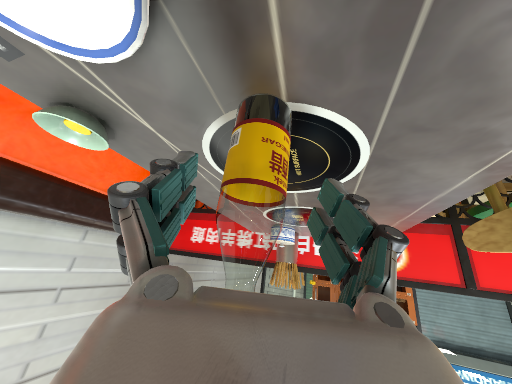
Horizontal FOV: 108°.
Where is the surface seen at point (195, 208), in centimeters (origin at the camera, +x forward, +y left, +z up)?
(133.2, 42.7, -11.6)

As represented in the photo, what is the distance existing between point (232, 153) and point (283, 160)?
0.163 ft

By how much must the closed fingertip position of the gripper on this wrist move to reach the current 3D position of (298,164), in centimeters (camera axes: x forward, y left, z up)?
(18.0, -7.3, 5.2)

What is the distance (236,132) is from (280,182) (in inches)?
2.75

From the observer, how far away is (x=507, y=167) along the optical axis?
10.43 inches

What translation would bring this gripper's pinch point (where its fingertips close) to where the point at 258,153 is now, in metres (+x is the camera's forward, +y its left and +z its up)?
(0.022, -0.001, 0.039)

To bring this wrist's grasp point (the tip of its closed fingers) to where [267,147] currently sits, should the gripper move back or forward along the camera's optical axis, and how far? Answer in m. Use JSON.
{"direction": "forward", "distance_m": 0.026}

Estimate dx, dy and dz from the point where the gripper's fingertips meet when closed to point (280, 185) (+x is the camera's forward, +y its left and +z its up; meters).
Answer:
(0.023, -0.021, 0.010)

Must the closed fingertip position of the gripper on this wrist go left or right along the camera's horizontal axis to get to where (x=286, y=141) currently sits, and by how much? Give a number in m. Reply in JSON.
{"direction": "right", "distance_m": 0.030}

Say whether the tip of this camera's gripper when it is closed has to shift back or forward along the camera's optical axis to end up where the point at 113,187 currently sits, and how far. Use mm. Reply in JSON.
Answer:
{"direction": "back", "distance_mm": 69}

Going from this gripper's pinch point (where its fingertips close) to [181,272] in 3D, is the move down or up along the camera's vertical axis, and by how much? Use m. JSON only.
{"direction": "down", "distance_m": 0.018}

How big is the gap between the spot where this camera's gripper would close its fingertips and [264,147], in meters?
0.05

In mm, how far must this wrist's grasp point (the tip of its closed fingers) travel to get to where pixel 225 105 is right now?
137

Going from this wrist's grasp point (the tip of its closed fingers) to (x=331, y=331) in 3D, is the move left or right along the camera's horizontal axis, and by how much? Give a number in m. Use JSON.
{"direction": "right", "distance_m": 0.016}

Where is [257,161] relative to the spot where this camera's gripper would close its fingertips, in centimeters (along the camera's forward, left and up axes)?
(1.9, 0.0, 3.2)

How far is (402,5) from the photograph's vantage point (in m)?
0.12

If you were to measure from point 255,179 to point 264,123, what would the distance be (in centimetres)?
6.0

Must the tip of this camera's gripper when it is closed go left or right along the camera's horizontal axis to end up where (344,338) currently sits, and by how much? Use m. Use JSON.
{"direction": "right", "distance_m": 0.019}

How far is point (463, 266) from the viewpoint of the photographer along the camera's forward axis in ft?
2.59

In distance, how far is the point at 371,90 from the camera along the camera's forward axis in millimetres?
184
